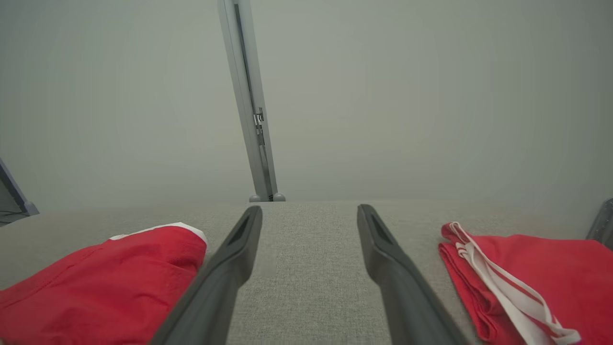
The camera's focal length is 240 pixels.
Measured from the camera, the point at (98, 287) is 21.1 centimetres away.
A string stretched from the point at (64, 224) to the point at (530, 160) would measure 105.6 centimetres.
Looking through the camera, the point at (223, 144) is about 68.6 centimetres away.
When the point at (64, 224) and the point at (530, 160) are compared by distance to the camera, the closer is the point at (64, 224).
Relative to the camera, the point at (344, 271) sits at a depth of 25.8 centimetres.
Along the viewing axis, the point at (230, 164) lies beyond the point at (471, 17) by 23.5 centimetres.
